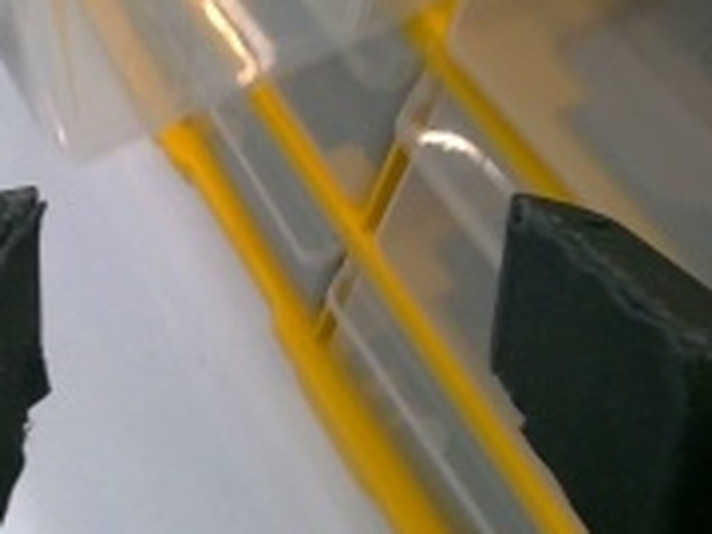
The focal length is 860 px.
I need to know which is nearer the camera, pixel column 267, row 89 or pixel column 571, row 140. pixel column 571, row 140
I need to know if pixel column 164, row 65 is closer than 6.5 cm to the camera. nope
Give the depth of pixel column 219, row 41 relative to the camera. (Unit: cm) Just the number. 15.6
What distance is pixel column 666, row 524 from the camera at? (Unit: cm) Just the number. 8.1
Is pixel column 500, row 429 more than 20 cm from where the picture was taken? yep
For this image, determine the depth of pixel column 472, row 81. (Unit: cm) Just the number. 19.0
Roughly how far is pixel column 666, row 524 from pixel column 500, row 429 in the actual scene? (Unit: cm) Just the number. 18.1
